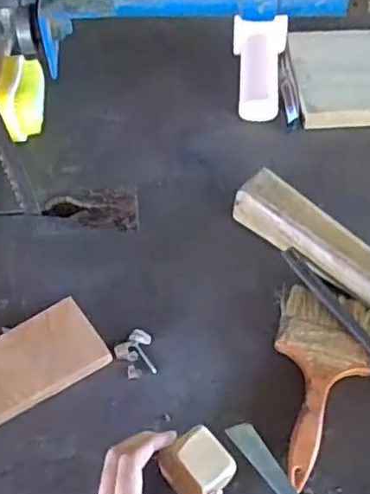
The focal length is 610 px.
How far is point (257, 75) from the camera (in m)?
0.699
